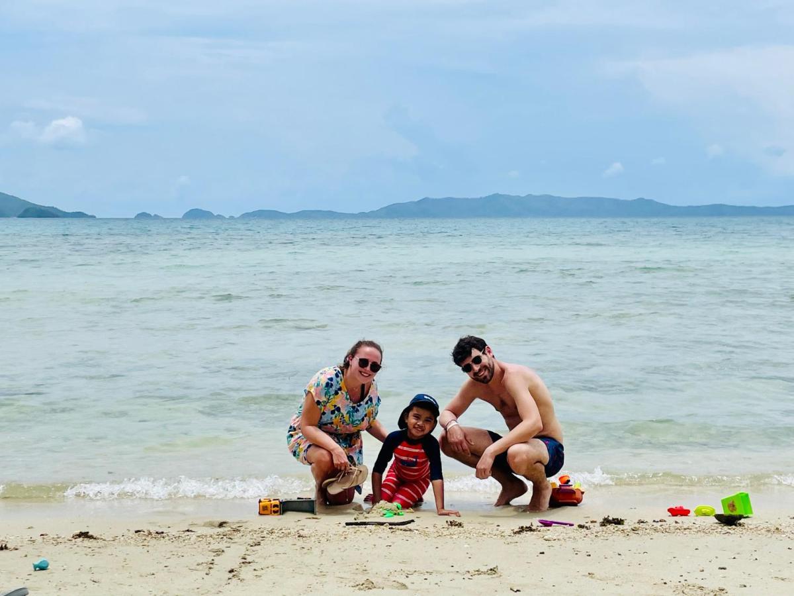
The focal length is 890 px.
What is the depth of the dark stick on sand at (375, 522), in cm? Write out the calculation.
Endpoints: (345, 524), (414, 522)
True size ≈ 40.0 cm
Size in pixels = √((414 − 345)² + (524 − 522)²) = 69 px
Depth = focal length × true size ÷ size in pixels = 890 × 40.0 ÷ 69 = 515.9 cm
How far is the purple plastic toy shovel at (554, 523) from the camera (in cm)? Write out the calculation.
Endpoints: (538, 522), (573, 525)
True size ≈ 21.0 cm
Size in pixels = √((573 − 538)² + (525 − 522)²) = 35 px
Depth = focal length × true size ÷ size in pixels = 890 × 21.0 ÷ 35 = 534.0 cm
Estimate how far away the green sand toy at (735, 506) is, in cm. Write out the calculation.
Endpoints: (721, 504), (751, 504)
True size ≈ 18.1 cm
Size in pixels = 751 − 721 = 30 px
Depth = focal length × true size ÷ size in pixels = 890 × 18.1 ÷ 30 = 537.0 cm
